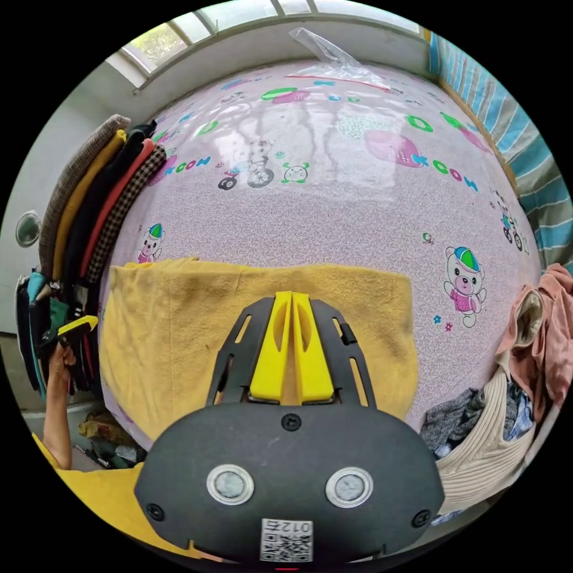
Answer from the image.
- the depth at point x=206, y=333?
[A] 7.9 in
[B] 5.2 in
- A
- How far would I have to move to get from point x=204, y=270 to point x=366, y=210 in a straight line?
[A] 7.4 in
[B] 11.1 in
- B
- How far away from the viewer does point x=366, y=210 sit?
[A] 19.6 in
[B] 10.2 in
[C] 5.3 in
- B
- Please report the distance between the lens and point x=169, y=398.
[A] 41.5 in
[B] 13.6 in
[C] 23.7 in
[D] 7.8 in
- D
